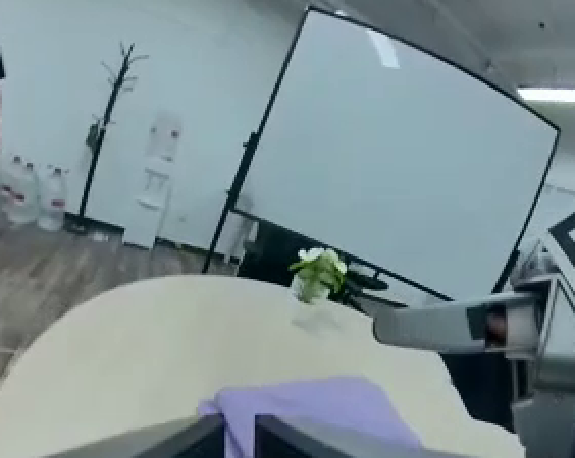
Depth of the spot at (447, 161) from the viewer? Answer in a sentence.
The spot at (447, 161) appears at a camera distance of 1.19 m.
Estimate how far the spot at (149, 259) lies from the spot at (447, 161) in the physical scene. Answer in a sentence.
Measured in 3D, the distance from the spot at (447, 161) to the spot at (149, 259) is 2.36 m.
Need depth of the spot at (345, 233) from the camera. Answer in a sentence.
Looking through the camera, the spot at (345, 233) is about 1.25 m away.
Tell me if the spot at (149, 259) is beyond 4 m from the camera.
No.
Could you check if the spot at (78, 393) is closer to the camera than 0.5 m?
Yes.
